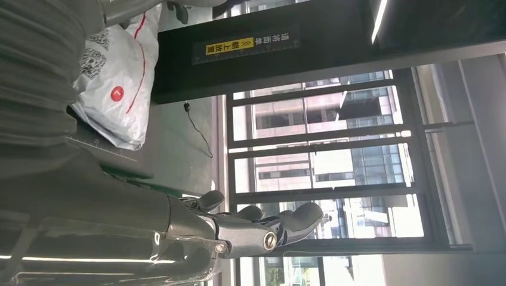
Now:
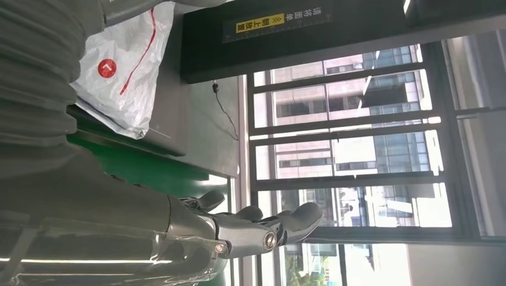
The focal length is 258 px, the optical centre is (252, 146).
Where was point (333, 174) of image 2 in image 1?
[312, 186]
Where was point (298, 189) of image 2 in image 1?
[278, 201]
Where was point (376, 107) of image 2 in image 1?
[353, 120]
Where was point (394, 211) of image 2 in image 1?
[371, 221]
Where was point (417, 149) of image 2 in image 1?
[392, 160]
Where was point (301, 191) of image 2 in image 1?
[281, 203]
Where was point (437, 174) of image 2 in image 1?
[409, 186]
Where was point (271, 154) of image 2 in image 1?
[251, 166]
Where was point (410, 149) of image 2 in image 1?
[385, 160]
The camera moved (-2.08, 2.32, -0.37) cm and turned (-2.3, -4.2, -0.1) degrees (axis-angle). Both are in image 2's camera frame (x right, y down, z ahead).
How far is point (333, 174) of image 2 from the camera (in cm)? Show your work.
In image 1: (312, 186)
Lens distortion: small
With the camera's turn undone = (312, 186) rotated by (2.3, 4.2, 0.1) degrees = (332, 176)
Parallax in y = 176 − 174 = 2 px, too small to triangulate
Estimated depth ≈ 279.3 cm
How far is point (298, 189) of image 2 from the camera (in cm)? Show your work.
In image 1: (278, 201)
Lens distortion: small
With the camera's turn undone = (278, 201) rotated by (2.3, 4.2, 0.1) degrees = (297, 191)
Parallax in y = 191 − 189 = 2 px, too small to triangulate
Estimated depth ≈ 291.0 cm
